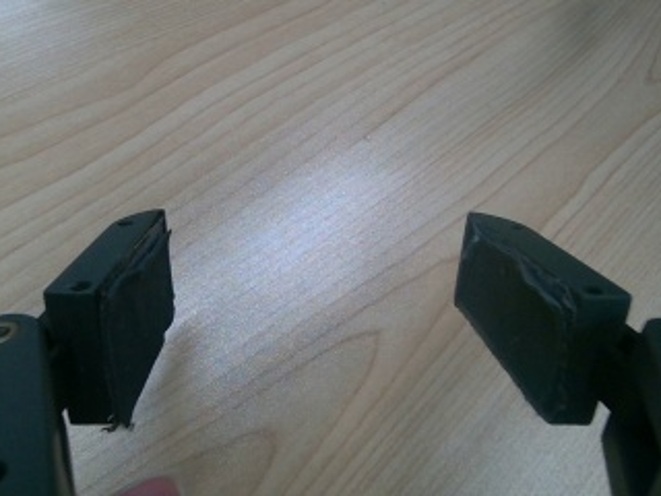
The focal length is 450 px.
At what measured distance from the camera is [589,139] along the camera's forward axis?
184mm

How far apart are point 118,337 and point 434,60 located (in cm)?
17.0

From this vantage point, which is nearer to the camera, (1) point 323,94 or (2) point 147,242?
(2) point 147,242

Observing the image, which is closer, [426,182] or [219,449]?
[219,449]

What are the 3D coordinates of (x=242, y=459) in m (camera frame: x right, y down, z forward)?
(-0.021, 0.051, 0.106)

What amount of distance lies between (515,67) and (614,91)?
0.142 feet

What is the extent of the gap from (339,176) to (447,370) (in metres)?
0.07

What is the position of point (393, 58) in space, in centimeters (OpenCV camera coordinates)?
(2.6, -7.8, 18.9)

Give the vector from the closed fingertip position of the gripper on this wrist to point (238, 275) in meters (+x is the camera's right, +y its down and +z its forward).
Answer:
(-0.021, 0.013, 0.021)

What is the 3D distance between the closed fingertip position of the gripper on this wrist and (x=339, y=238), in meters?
0.04

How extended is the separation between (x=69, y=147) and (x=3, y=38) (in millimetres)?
62

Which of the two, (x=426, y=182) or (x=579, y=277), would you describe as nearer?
(x=579, y=277)

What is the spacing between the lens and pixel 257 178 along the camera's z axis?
0.15m

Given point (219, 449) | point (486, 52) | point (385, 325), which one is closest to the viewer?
point (219, 449)

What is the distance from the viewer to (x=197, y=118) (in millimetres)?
154

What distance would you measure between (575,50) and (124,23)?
196 millimetres

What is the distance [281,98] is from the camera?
166mm

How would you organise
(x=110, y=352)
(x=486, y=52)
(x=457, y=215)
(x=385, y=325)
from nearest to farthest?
(x=110, y=352), (x=385, y=325), (x=457, y=215), (x=486, y=52)

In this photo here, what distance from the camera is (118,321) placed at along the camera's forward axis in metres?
0.07

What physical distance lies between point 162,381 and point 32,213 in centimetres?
6.6

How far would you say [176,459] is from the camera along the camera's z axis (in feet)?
0.34

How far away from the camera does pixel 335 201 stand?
5.81 inches

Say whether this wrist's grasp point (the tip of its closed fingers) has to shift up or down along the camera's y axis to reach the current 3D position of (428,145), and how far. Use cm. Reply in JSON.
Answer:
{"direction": "up", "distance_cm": 3.3}

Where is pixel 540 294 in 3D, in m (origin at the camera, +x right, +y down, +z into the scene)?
(0.035, 0.008, 0.079)

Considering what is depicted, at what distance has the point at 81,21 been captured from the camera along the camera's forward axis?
0.17m

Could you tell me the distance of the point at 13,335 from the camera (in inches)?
2.55

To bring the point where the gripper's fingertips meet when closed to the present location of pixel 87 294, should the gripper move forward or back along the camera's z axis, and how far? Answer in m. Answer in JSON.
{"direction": "back", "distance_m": 0.041}
